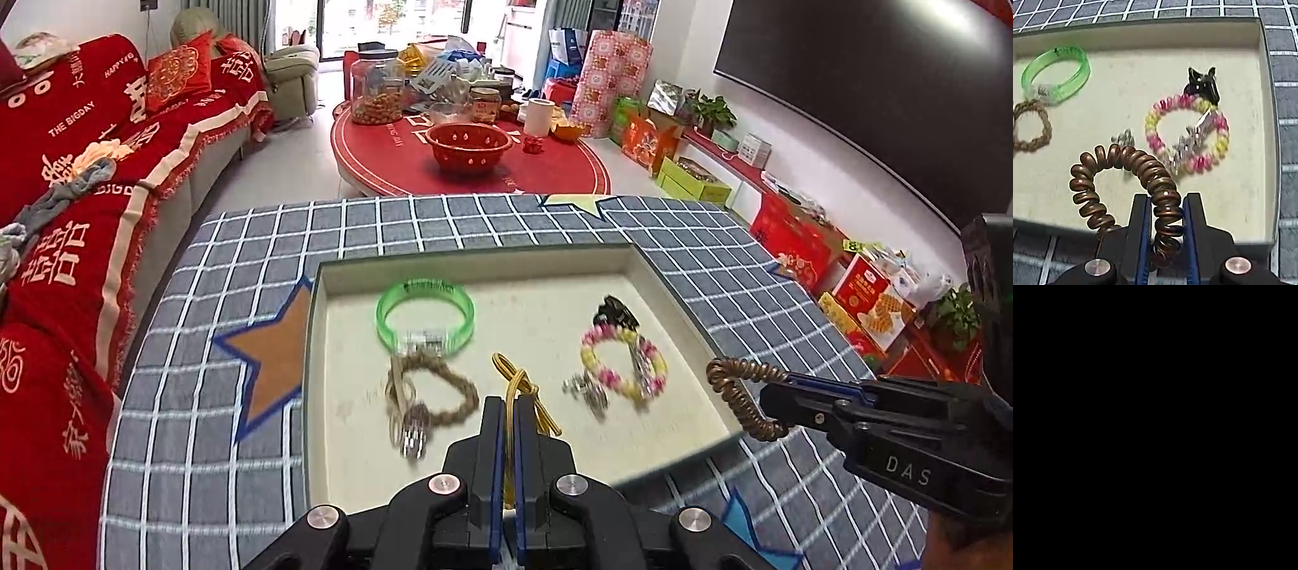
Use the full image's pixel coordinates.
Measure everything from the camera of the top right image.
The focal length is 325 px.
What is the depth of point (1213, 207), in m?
0.218
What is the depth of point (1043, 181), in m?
0.251
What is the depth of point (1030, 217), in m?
0.233
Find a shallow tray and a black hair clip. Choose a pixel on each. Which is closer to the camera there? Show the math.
Shallow tray: at (1270, 101), depth ≈ 23.5 cm
Black hair clip: at (1203, 82), depth ≈ 26.7 cm
Depths: 23.5 < 26.7
Answer: shallow tray
